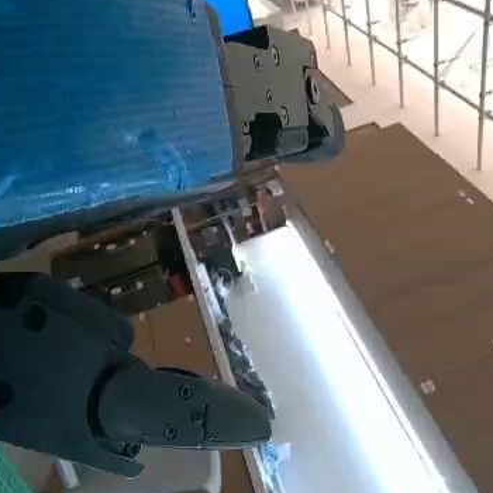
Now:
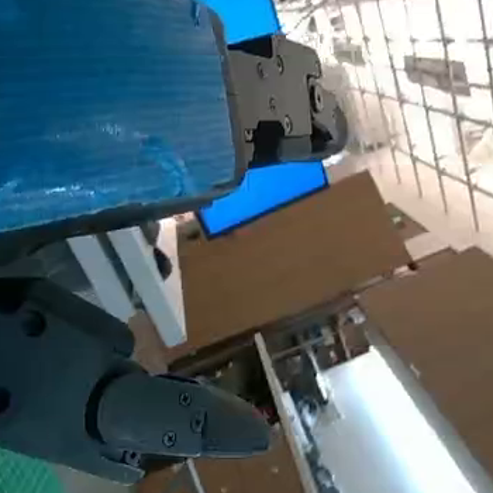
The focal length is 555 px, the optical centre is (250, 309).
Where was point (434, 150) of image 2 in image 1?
[368, 13]
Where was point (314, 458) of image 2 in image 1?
[226, 329]
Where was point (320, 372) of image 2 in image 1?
[236, 244]
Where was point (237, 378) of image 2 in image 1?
[151, 245]
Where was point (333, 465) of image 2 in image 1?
[244, 336]
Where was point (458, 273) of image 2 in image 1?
[380, 152]
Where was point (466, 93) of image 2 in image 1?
out of view
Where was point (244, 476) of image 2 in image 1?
[156, 346]
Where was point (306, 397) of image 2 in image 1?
[221, 269]
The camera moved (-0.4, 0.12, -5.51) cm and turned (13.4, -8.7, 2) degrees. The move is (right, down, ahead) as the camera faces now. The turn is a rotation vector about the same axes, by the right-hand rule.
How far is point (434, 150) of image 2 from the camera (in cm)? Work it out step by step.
Same point in image 1: (368, 13)
Lens distortion: small
Corrected for the turn = (368, 13) rotated by (-13.4, 8.7, -2) degrees = (437, 150)
Shift in x = 437 − 434 = 3 px, too small to triangulate
Depth by eye ≈ 450.2 cm
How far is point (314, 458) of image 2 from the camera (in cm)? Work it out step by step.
Same point in image 1: (226, 329)
Lens distortion: small
Corrected for the turn = (226, 329) rotated by (-13.4, 8.7, -2) degrees = (315, 463)
Shift in y = 463 − 458 = 5 px, too small to triangulate
Depth by eye ≈ 288.1 cm
